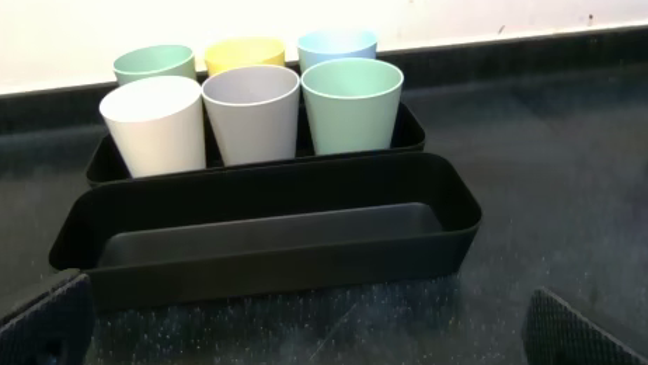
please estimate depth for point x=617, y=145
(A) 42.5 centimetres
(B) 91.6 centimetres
(A)

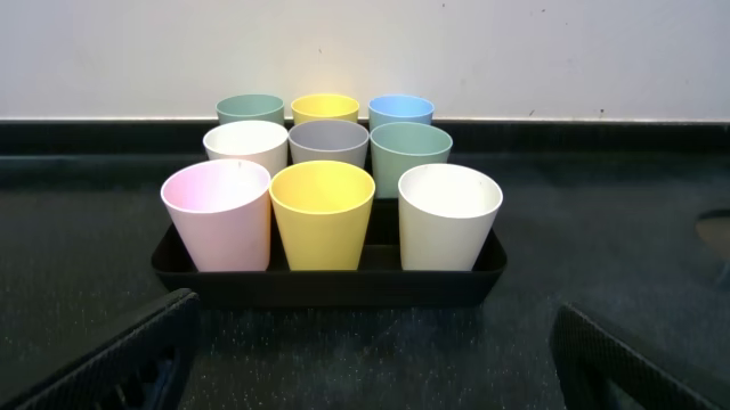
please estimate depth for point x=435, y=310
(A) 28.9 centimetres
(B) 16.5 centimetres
(A)

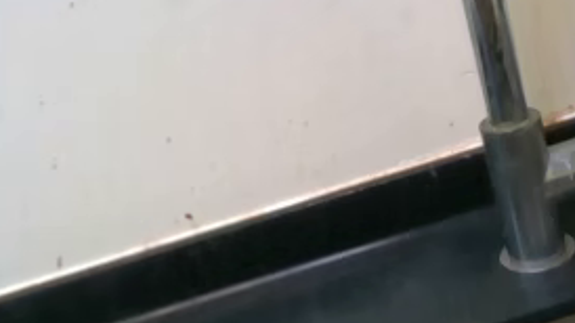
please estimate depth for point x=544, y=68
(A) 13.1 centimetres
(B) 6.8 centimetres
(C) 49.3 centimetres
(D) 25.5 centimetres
(C)

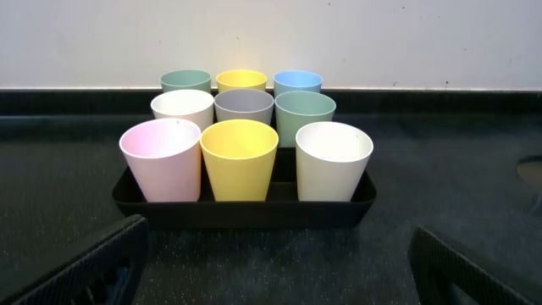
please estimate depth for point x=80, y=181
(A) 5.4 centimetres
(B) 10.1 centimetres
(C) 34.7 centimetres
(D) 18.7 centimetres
(C)

